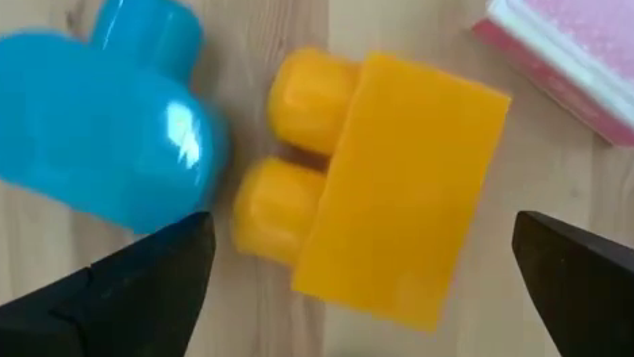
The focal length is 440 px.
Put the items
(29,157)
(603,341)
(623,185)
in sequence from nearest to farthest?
(603,341) → (29,157) → (623,185)

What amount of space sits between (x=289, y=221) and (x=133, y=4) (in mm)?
65

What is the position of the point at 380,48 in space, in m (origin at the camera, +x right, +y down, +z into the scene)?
(0.020, -0.041, 0.134)

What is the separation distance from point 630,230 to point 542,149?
0.041 metres

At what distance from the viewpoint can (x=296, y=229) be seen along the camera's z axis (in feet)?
0.356

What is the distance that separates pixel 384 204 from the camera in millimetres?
104

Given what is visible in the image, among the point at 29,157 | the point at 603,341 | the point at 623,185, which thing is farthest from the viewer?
the point at 623,185

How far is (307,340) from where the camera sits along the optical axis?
0.142m

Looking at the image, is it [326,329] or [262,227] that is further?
[326,329]

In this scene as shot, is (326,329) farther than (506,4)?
Yes

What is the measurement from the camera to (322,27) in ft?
0.438

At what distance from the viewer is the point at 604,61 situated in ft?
0.380

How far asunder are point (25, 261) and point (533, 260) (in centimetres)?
14.5

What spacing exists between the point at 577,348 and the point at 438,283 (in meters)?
0.031

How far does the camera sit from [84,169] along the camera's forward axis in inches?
4.07

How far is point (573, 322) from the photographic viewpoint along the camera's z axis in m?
0.086

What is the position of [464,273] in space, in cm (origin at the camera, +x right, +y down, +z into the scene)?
(4.8, 3.1, 14.1)

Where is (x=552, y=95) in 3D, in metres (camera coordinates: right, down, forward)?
(0.073, -0.026, 0.132)

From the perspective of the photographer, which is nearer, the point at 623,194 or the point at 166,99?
the point at 166,99

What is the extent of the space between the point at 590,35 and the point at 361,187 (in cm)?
7.7

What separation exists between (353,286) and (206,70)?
0.078 metres

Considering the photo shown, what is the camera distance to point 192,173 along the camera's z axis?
106mm

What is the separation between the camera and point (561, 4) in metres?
0.114
